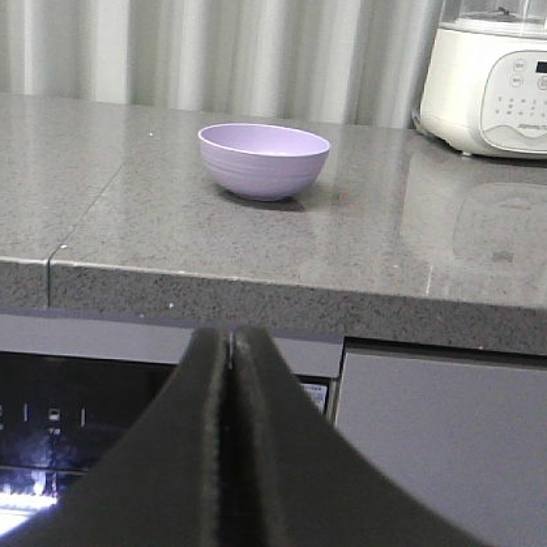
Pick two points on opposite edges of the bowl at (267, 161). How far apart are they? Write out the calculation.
True size ≈ 11.5 cm
Edge pixels: (202, 158), (321, 165)
Size in pixels = √((321 - 202)² + (165 - 158)²) = 119 px
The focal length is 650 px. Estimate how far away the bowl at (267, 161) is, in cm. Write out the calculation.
Depth = focal length × true size / size in pixels = 650 × 11.5 / 119 = 62.8 cm
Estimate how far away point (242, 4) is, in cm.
105.0
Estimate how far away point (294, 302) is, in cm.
48.0
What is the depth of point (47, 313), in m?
0.501
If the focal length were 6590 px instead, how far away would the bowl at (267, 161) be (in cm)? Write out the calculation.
Depth = focal length × true size / size in pixels = 6590 × 11.5 / 119 = 636.8 cm
